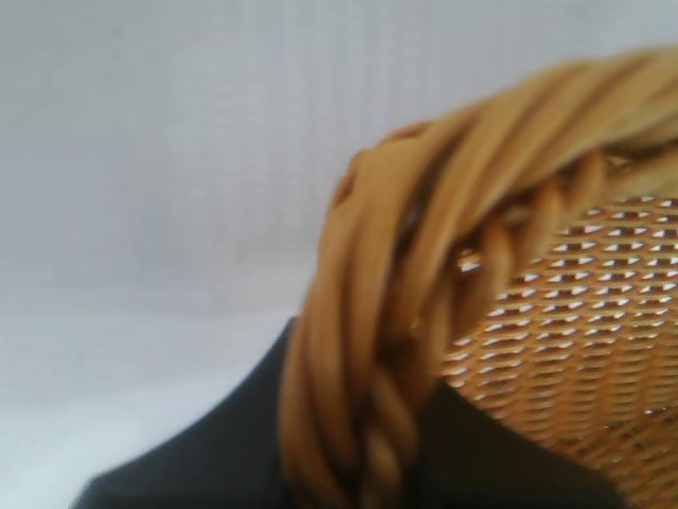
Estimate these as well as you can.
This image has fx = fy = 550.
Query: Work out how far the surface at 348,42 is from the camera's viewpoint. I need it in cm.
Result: 20
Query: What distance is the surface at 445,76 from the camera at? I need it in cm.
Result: 22
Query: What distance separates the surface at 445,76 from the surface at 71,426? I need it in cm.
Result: 21
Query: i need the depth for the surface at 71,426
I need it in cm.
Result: 23
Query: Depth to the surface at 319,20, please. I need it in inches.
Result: 8
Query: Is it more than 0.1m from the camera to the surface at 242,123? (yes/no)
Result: Yes.
